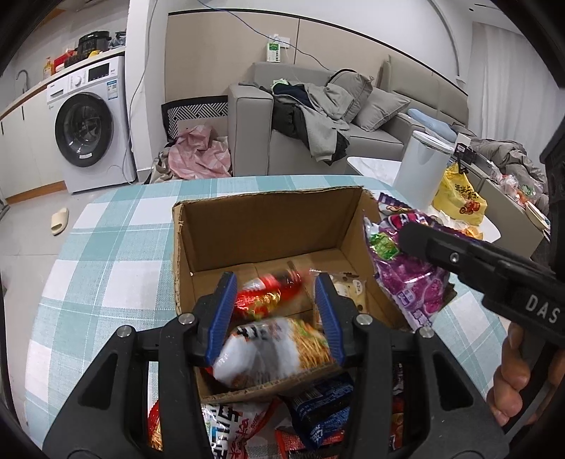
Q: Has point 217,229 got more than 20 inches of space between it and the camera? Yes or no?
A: no
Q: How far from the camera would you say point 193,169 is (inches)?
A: Roughly 55.4 inches from the viewpoint.
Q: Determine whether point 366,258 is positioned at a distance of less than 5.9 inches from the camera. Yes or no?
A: no
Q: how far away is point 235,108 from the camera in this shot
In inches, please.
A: It's 40.5 inches away.
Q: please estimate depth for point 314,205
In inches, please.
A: That's 9.2 inches.
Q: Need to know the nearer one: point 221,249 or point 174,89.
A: Point 221,249, by the look of it.
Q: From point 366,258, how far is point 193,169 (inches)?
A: About 55.7 inches.
